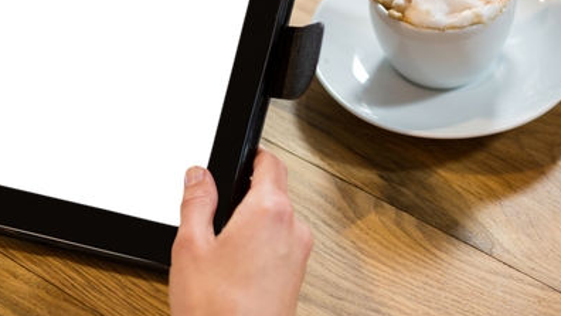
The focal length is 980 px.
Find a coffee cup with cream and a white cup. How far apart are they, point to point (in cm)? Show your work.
Coffee cup with cream: at (445, 7), depth: about 52.3 cm
White cup: at (451, 43), depth: about 52.4 cm
Gap in the image plane: about 1.9 cm
Depth gap = 52.4 - 52.3 = 0.1 cm
Distance = sqrt(gap in the image plane^2 + depth gap^2) = sqrt(1.9^2 + 0.1^2) = 1.9 cm
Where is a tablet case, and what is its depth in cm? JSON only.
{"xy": [284, 74], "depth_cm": 51.0}
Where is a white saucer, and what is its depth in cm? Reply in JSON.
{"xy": [472, 104], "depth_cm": 55.5}
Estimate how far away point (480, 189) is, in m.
0.534
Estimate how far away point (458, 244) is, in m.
0.513
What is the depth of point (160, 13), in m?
0.508
